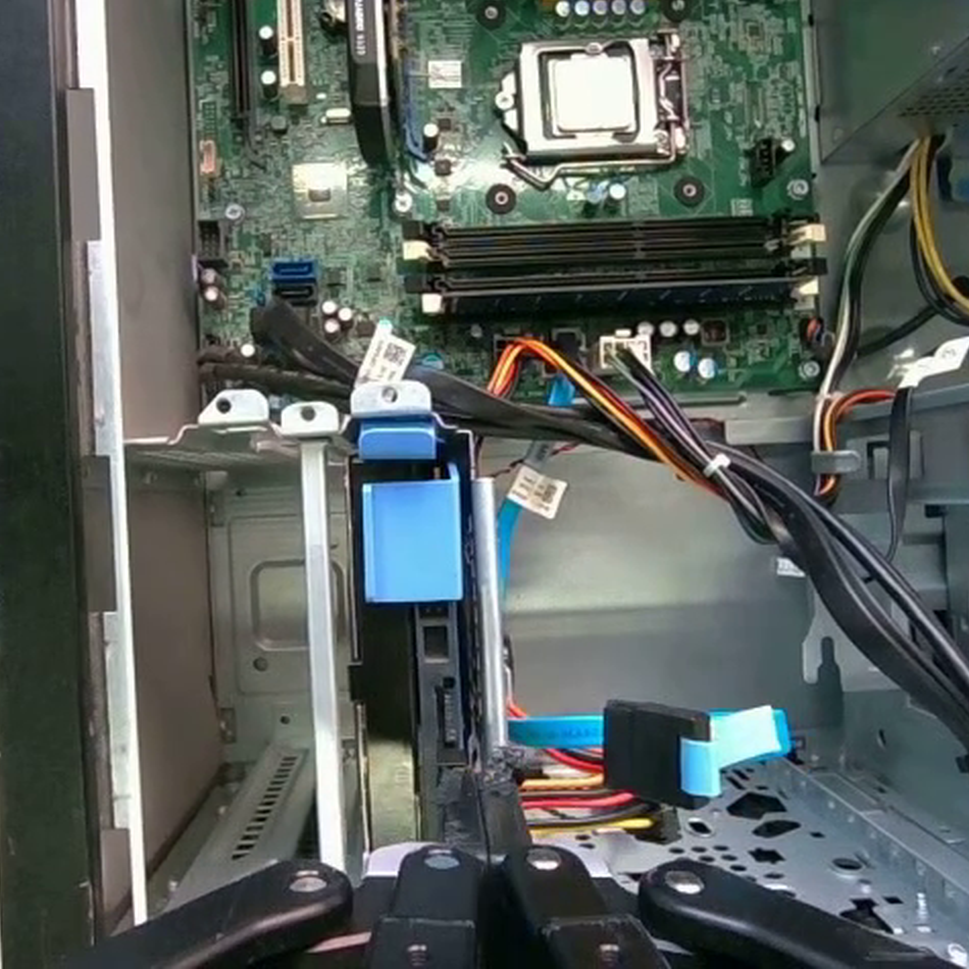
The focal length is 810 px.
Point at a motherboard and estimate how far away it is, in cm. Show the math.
Pixel: (472, 168)
Edges: (198, 193), (812, 193)
Span in pixels = 812 - 198 = 614 px
Actual span: about 24.3 cm
Distance = focal length * actual span / span in pixels = 810 * 24.3 / 614 = 32.1 cm
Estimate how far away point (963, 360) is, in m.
0.240
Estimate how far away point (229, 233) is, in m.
0.315
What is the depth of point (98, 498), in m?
0.163
